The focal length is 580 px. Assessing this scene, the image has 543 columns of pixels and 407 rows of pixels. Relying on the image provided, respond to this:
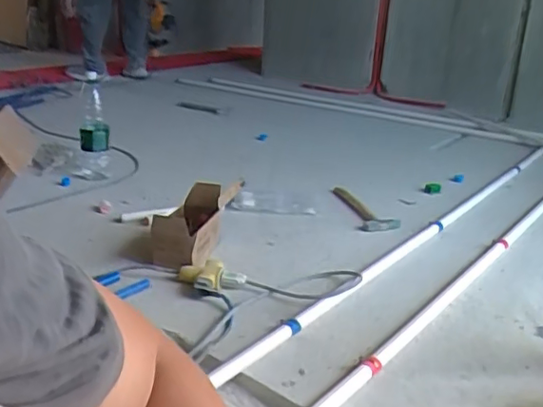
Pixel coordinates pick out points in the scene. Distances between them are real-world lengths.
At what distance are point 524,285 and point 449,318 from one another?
24.9cm

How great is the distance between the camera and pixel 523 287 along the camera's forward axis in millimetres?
1237

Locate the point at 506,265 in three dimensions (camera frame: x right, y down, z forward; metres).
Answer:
(0.532, 0.141, 1.320)

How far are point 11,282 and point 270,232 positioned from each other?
1279mm

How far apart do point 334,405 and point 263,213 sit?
0.779 metres

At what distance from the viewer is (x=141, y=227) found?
1488mm

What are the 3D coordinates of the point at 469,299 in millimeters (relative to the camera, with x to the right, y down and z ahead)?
(397, 192, 1169)

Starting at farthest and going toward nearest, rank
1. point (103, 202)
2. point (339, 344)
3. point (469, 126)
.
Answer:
point (469, 126) → point (103, 202) → point (339, 344)

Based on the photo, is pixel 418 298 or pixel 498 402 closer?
pixel 498 402

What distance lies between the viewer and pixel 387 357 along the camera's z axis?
37.81 inches

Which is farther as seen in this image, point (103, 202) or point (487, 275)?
point (103, 202)

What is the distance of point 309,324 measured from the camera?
1.070 m

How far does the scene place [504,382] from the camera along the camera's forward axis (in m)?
0.937

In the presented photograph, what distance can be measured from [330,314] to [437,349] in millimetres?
208

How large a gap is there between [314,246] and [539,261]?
20.87 inches

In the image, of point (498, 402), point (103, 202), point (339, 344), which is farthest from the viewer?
point (103, 202)

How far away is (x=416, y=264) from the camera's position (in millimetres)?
1299

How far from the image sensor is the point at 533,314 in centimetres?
113.1

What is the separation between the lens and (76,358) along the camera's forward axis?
0.742ft

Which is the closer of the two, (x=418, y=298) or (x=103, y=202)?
(x=418, y=298)

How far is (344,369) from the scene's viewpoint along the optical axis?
37.34 inches

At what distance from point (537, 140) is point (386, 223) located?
1.245m

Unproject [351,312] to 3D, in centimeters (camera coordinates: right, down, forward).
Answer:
(15.4, 20.9, 111.9)
